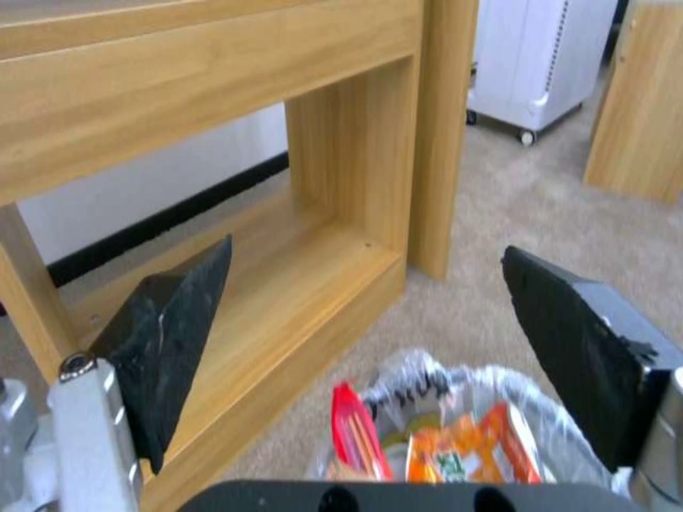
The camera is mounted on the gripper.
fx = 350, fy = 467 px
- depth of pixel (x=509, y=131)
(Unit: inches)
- Around 61.3 in.
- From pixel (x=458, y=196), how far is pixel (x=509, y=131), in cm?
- Somewhere around 59.0 cm.
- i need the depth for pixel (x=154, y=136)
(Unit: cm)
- It's about 30.9 cm away.
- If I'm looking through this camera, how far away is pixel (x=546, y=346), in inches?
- About 3.9 in from the camera.
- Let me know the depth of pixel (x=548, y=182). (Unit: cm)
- Its depth is about 122.0 cm.
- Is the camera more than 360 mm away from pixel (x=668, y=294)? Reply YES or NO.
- YES
